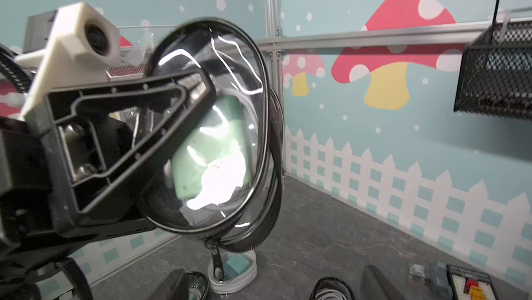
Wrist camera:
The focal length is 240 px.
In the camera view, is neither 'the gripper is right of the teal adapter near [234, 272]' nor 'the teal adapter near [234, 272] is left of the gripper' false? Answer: yes
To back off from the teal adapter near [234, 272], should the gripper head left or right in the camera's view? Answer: right
